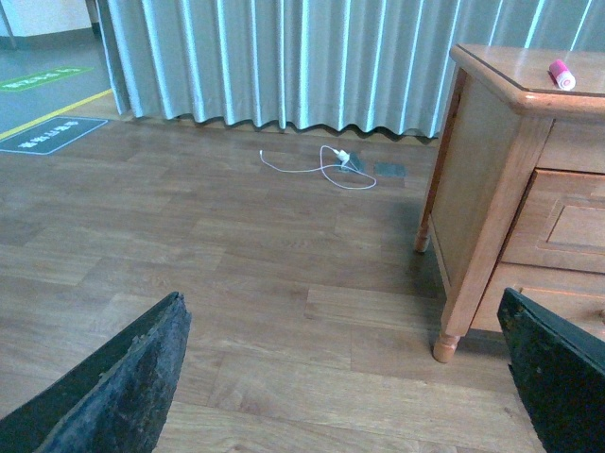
[request] Tell me which of the surface at column 514, row 108 and the surface at column 281, row 170 sits nearer to the lens.
[reply] the surface at column 514, row 108
[request] What is the direct line distance between the surface at column 220, row 229 and the surface at column 281, row 170? In m, please.
[reply] 0.43 m
[request] the camera and the surface at column 71, row 147 more than 2 m apart? (Y/N)
[reply] N
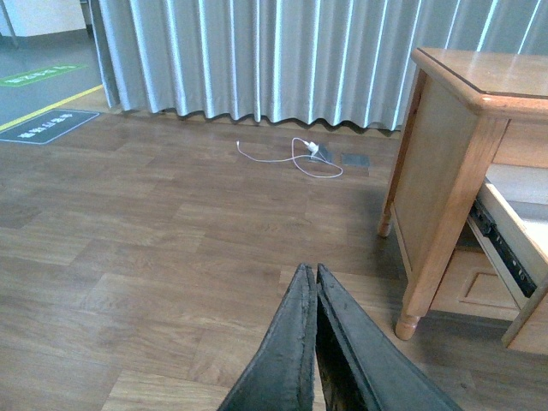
[request] Tell me which of the surface at column 175, row 340 and the surface at column 192, row 128 sits nearer to the lens.
[reply] the surface at column 175, row 340
[request] What is the direct line distance between the surface at column 230, row 63 and the surface at column 118, row 217? In m, please.
[reply] 0.93 m
[request] the camera and the surface at column 198, row 57 more than 3 m apart? (Y/N)
[reply] N
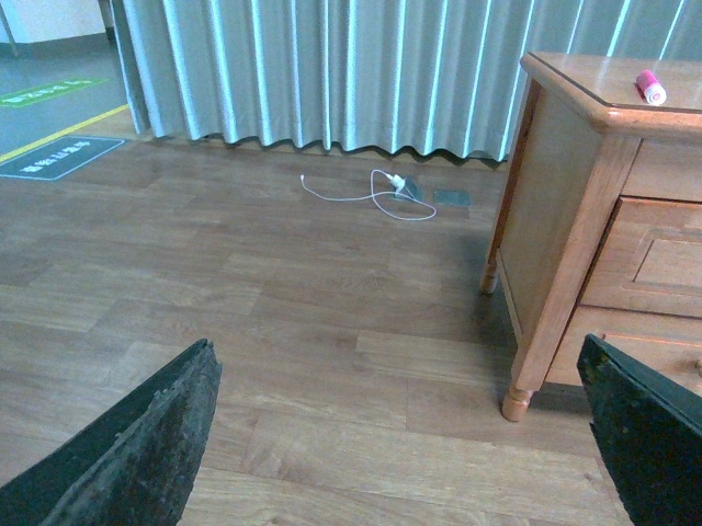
[request] Tell me which of the surface at column 545, row 306 and the surface at column 394, row 409 sits nearer to the lens.
[reply] the surface at column 545, row 306
[request] What is the direct line distance between the surface at column 504, row 206 and the surface at column 620, row 117? In m, please.
[reply] 0.47 m
[request] the camera and the surface at column 620, row 117 more than 0.3 m apart? (Y/N)
[reply] Y
